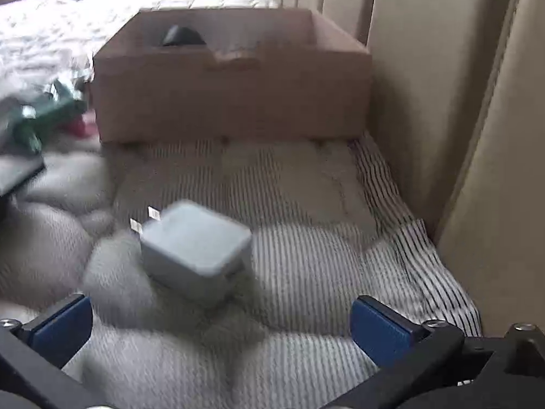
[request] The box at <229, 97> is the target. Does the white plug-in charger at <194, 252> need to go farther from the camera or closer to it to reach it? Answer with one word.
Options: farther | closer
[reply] farther
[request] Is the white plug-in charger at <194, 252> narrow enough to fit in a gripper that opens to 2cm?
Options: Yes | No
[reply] No
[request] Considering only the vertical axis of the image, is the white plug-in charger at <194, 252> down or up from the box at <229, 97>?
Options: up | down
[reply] down
